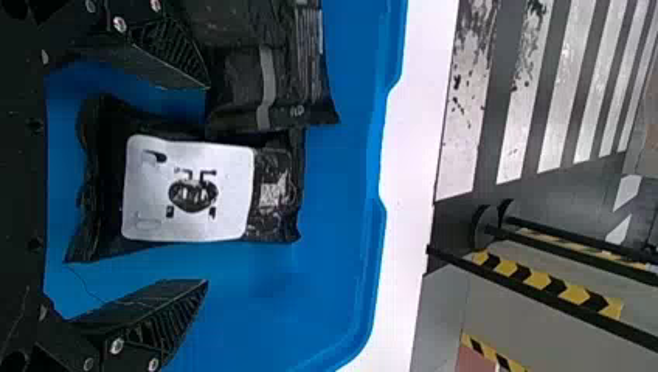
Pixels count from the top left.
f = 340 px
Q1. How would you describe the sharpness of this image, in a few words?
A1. Somewhat soft and grainy.

Q2. Please report the distance between the lens and point (x=618, y=53). No need to be exact.
A2. 3.51 m.

Q3. Give the depth of point (x=370, y=14) relative to the camera. No need to be exact.
A3. 0.21 m.

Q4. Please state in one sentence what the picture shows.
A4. A black gripper is positioned over a blue bin holding dark packets, one of which bears a white panel, with a floor and yellow-and-black striped markings visible beside it.

Q5. Tell me the distance from the camera to point (x=453, y=245). No need to be exact.
A5. 2.10 m.

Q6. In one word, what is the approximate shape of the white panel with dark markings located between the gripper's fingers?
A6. Rectangular

Q7. Find the distance between the white-labelled packet at (x=187, y=192) and point (x=281, y=222). No need to be exact.
A7. 0.07 m.

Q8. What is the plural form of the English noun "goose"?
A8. The plural form of "goose" is "geese".

